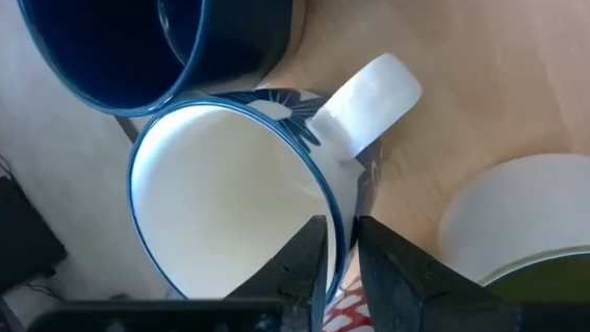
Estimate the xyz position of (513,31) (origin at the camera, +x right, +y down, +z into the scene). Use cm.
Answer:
(10.0, -6.2, 14.9)

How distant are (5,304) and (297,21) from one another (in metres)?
2.627

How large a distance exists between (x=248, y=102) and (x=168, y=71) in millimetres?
119

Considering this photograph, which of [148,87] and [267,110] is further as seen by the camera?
[148,87]

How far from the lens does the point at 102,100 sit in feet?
0.495

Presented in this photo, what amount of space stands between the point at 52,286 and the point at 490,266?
2771 millimetres

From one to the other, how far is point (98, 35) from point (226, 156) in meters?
0.100

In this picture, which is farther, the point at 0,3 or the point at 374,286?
the point at 0,3

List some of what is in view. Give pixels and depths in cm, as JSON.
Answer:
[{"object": "white handle", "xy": [368, 98], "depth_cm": 10.0}]

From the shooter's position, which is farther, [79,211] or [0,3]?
[79,211]

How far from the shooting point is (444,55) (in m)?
0.164

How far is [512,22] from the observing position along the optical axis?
0.148m

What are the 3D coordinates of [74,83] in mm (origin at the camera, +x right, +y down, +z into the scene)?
(-98, -36, 154)

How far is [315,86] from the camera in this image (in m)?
0.197

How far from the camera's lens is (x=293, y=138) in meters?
0.093

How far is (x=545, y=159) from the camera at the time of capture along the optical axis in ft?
0.479

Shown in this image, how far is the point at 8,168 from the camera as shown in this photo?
198.0 cm

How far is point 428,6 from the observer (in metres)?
0.161
